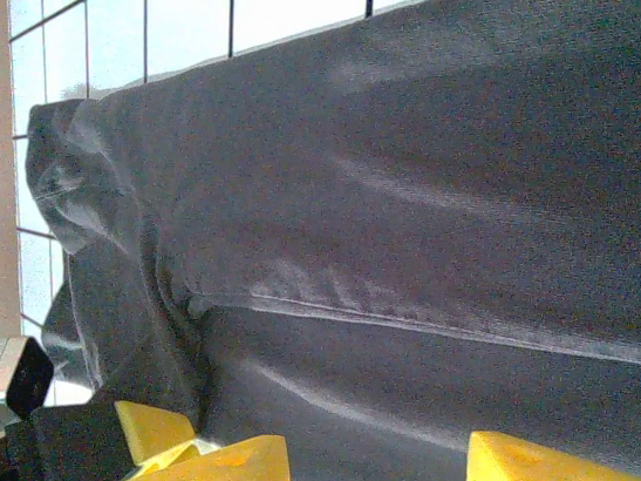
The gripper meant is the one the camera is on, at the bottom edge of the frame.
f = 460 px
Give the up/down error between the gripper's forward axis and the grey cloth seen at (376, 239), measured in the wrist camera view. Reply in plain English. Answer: I'd say 0.3 centimeters up.
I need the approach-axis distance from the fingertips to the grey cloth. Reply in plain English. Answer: About 11.5 centimeters along the axis.
